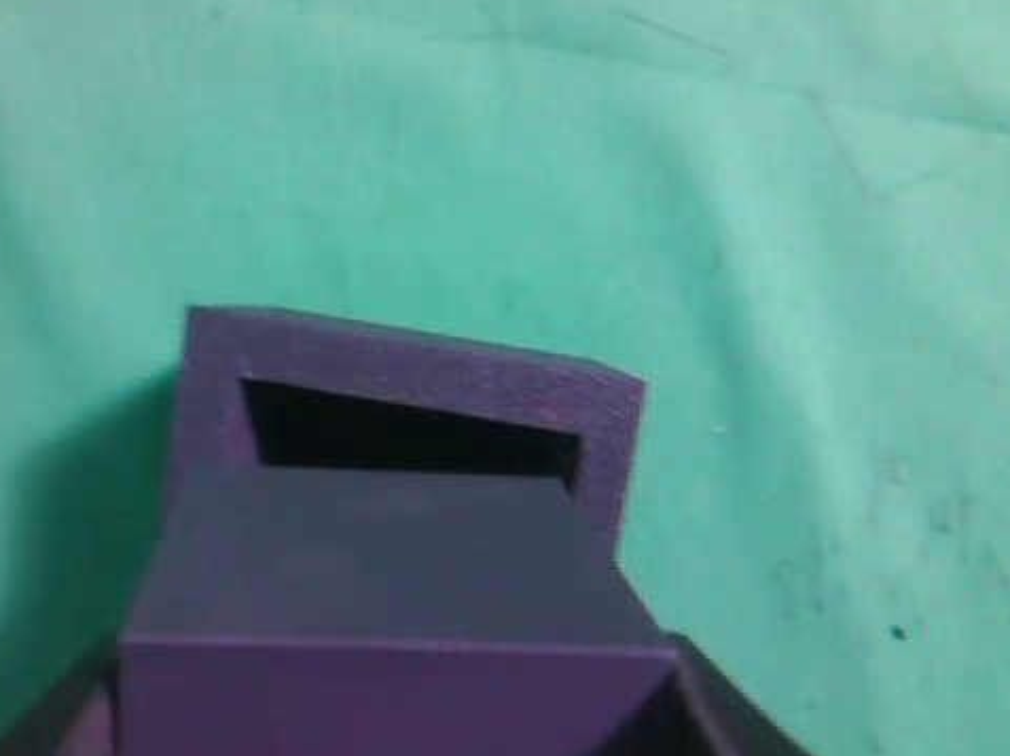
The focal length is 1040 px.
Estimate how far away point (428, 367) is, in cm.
17.6
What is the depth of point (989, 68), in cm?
23.9
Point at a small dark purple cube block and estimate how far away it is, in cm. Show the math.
Location: (394, 678)
Opposite edges: (121, 714), (657, 714)
Size in the image = 657 − 121 = 536 px
Physical size ≈ 5.4 cm
Depth = focal length × physical size ÷ size in the image = 1040 × 5.4 ÷ 536 = 10.5 cm
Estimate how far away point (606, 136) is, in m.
0.247
